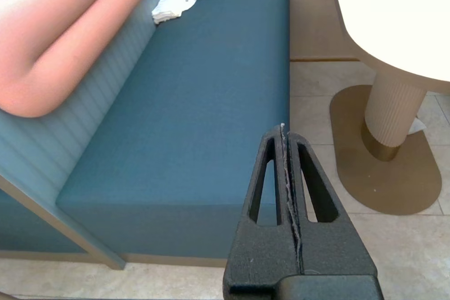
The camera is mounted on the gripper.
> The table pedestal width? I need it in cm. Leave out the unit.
40.6
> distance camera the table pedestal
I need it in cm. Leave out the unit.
115.2
